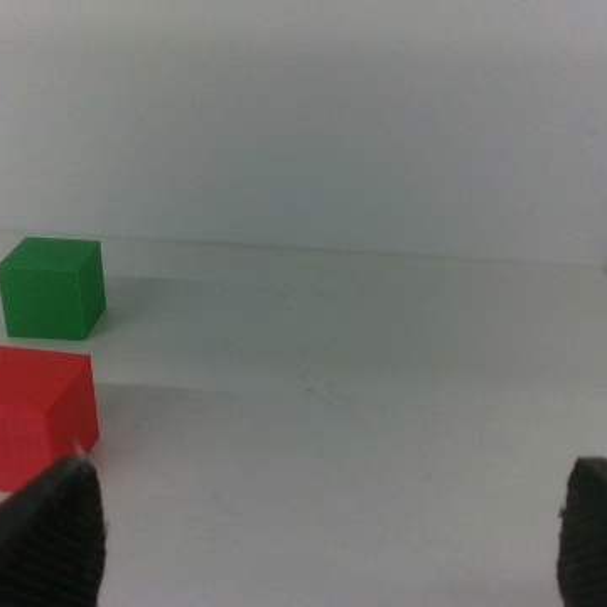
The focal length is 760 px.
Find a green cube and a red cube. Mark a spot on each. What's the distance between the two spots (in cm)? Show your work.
Green cube: pixel (51, 284), depth ≈ 48.4 cm
Red cube: pixel (21, 413), depth ≈ 34.5 cm
Gap across the image ≈ 6.9 cm
Depth gap = 48.4 - 34.5 = 13.9 cm
Straight-line distance = √(gap across the image² + depth gap²) = √(6.9² + 13.9²) = 15.5 cm
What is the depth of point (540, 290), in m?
0.591
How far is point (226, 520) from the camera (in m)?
0.355
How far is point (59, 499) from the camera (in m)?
0.099
